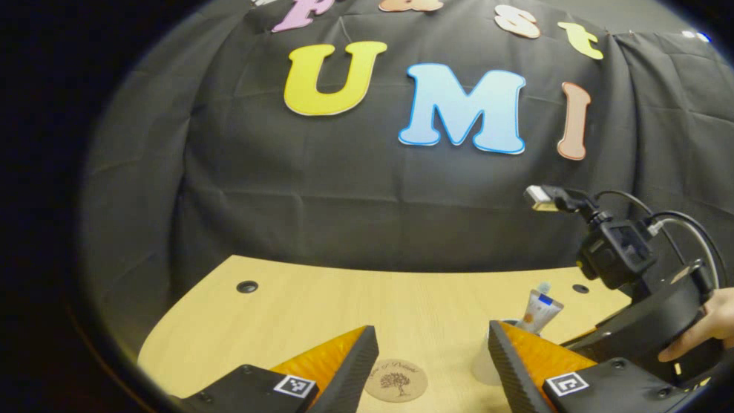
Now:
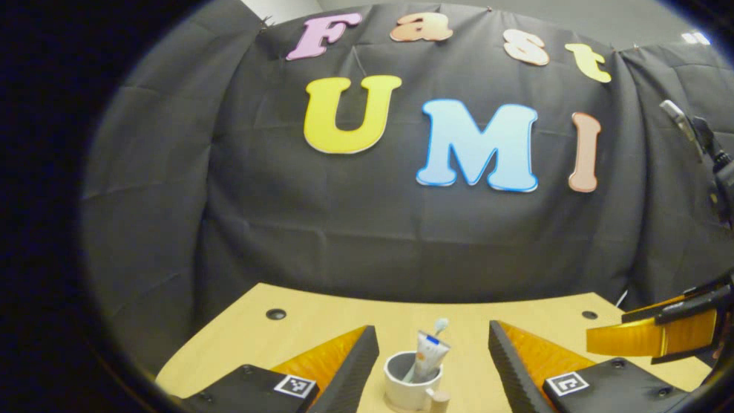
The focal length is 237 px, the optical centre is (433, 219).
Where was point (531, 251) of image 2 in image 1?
[518, 218]
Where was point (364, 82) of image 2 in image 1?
[348, 47]
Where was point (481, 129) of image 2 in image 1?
[467, 92]
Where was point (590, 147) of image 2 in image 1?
[579, 116]
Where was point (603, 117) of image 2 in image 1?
[593, 90]
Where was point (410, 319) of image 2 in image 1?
[391, 289]
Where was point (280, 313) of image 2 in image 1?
[252, 286]
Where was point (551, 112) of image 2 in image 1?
[540, 80]
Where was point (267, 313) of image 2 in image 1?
[238, 286]
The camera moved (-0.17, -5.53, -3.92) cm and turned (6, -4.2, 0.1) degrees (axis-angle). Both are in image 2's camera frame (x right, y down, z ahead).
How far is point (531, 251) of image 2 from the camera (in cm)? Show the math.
Same point in image 1: (518, 218)
Lens distortion: small
Corrected for the turn = (518, 218) rotated by (-6, 4.2, -0.1) degrees = (539, 243)
Parallax in x = 539 - 531 = 8 px, too small to triangulate
Depth by eye ≈ 79.8 cm
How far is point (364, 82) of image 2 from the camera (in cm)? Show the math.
Same point in image 1: (348, 47)
Lens distortion: too large to triangulate
Depth by eye ≈ 69.5 cm
